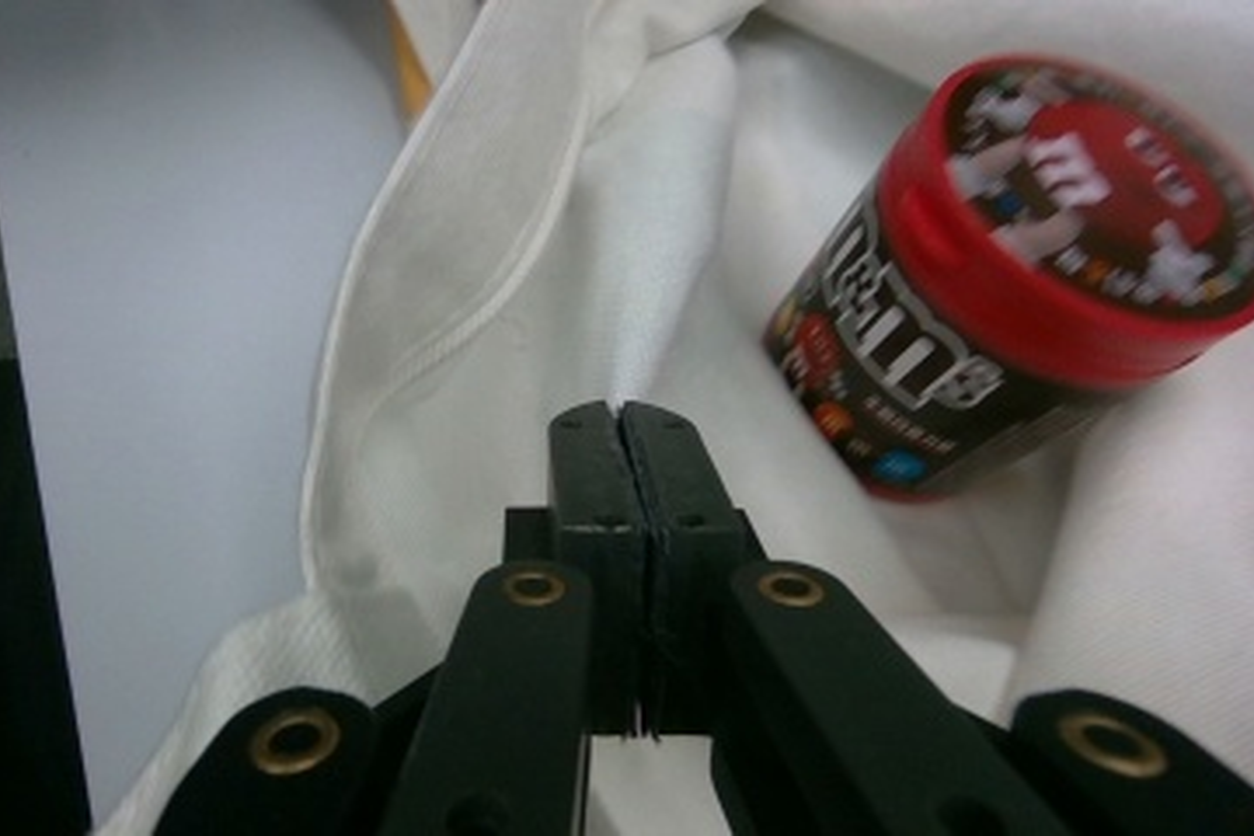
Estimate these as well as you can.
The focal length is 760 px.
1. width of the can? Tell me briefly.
I'd say 58mm.
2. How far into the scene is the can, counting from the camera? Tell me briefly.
It's 116mm away.
